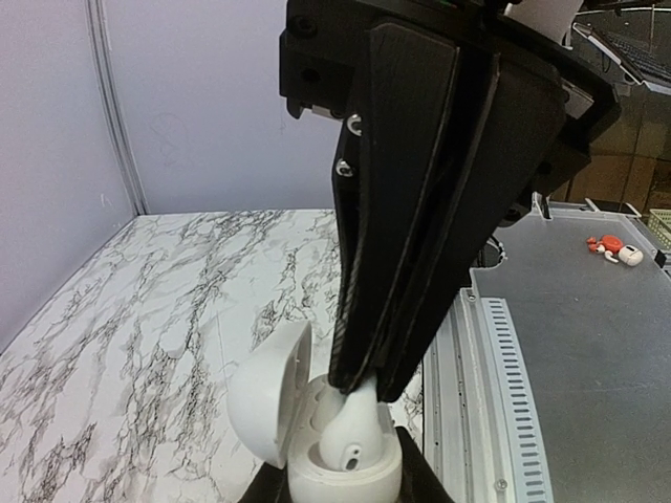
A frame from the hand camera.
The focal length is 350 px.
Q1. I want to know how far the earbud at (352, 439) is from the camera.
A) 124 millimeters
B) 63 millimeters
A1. B

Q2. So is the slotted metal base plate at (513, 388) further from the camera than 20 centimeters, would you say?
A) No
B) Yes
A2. B

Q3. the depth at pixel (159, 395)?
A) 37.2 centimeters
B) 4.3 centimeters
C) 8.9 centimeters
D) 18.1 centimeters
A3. A

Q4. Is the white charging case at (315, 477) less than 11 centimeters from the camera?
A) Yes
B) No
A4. A

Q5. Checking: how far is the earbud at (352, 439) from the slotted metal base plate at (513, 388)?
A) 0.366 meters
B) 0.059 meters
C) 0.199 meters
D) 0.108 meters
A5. A

